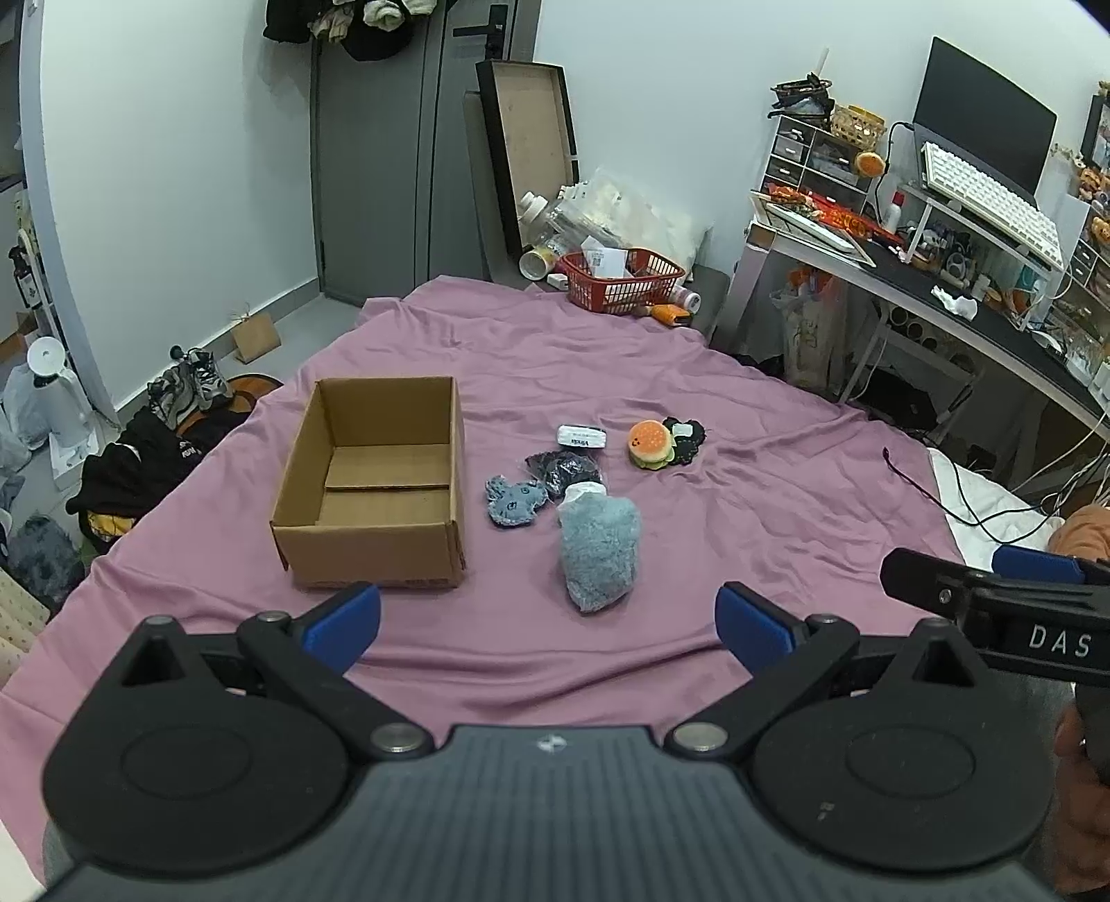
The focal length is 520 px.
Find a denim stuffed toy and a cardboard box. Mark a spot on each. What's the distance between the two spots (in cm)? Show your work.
Denim stuffed toy: pixel (514, 505), depth ≈ 50.7 cm
Cardboard box: pixel (372, 496), depth ≈ 50.9 cm
Gap across the image ≈ 14.8 cm
Depth gap = 50.9 − 50.7 = 0.2 cm
Distance = √(gap across the image² + depth gap²) = √(14.8² + 0.2²) = 14.8 cm
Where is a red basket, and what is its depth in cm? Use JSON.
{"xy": [603, 295], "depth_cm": 83.2}
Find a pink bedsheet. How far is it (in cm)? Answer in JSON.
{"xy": [788, 502], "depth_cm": 55.5}
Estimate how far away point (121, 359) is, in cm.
103.2
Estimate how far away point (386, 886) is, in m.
0.035
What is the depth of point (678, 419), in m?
0.616
